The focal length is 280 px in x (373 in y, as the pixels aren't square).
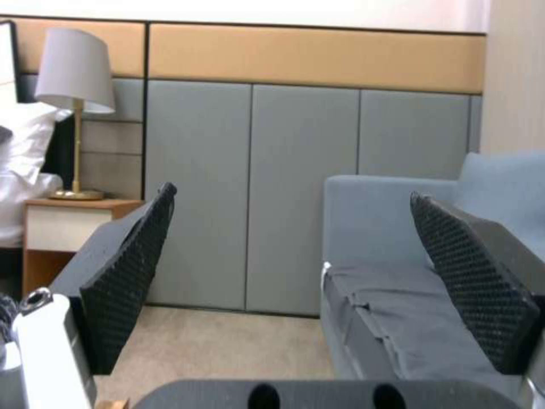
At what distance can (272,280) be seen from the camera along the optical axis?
141.9cm

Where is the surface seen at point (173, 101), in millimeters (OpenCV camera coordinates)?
(-499, -393, 1396)

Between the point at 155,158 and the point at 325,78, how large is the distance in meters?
0.91

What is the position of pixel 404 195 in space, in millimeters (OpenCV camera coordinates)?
(564, -34, 1182)

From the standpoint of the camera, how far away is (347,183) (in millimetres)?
1208

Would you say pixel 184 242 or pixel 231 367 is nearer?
pixel 231 367

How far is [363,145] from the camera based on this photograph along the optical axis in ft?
4.55

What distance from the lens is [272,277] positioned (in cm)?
141.8

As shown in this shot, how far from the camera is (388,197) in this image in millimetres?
1186

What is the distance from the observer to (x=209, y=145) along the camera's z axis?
139.5 centimetres

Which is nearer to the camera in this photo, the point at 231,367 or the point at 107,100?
the point at 231,367

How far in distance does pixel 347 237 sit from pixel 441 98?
748 millimetres

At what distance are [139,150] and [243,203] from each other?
56.3cm

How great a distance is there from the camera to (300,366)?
1044 millimetres

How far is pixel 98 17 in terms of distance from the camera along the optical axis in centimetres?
141.4

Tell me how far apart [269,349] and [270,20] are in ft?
3.83

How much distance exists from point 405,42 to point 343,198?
703 millimetres

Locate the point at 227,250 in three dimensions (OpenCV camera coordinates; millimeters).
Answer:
(-230, 169, 1415)

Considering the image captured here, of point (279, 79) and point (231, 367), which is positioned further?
point (279, 79)

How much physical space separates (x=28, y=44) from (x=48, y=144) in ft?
1.49

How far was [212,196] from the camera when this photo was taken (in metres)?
1.40
